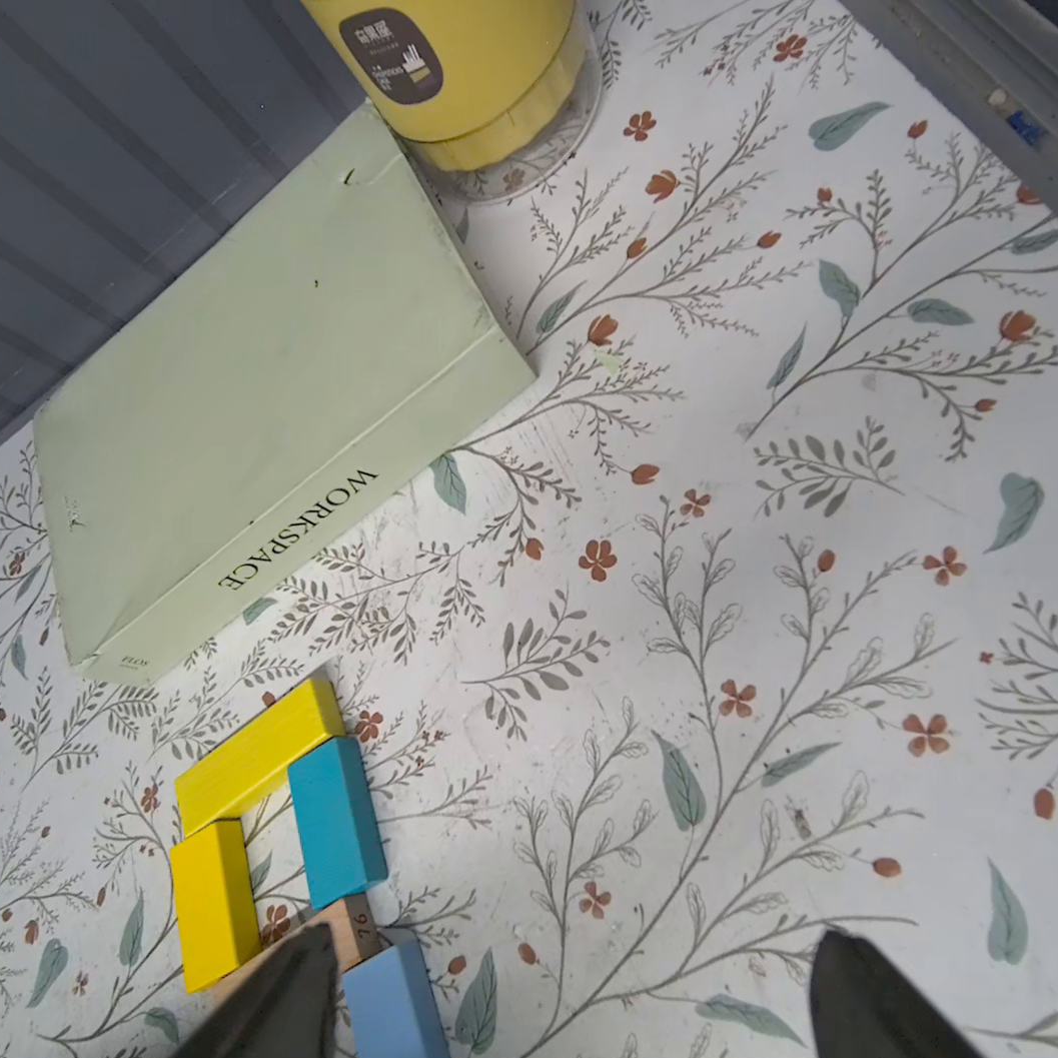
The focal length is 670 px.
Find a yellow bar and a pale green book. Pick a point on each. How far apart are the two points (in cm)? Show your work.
Yellow bar: at (220, 790), depth ~ 31.7 cm
Pale green book: at (320, 356), depth ~ 32.8 cm
Offset across the image ~ 19.8 cm
Depth offset = 32.8 - 31.7 = 1.1 cm
Total distance = sqrt(offset across the image**2 + depth offset**2) = sqrt(19.8**2 + 1.1**2) = 19.8 cm
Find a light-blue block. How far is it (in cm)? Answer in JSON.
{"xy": [386, 986], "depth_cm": 25.9}
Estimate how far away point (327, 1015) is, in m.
0.087
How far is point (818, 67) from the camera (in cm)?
30.8
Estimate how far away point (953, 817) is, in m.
0.216
